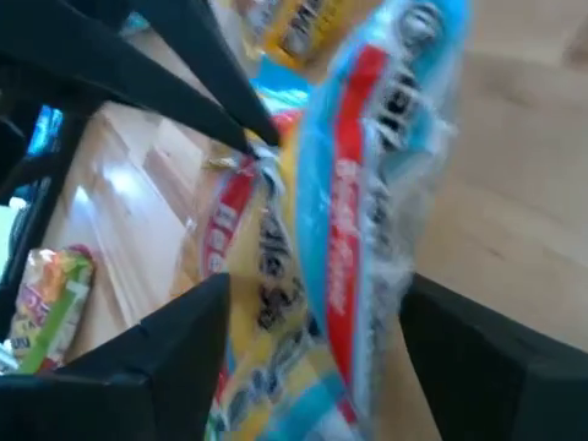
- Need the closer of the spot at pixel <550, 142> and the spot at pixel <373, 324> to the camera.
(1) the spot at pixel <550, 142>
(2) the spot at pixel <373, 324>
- (2) the spot at pixel <373, 324>
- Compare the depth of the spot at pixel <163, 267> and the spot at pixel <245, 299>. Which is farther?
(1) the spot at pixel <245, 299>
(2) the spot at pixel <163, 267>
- (2) the spot at pixel <163, 267>
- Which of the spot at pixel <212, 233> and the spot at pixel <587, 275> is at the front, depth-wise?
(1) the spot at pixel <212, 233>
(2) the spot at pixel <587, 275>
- (2) the spot at pixel <587, 275>
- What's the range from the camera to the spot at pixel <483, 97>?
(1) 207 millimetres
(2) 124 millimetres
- (2) 124 millimetres
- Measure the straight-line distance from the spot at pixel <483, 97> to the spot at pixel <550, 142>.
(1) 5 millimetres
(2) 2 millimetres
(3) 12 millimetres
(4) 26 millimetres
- (4) 26 millimetres
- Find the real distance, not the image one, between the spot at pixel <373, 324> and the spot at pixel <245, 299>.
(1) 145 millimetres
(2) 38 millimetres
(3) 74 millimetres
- (2) 38 millimetres
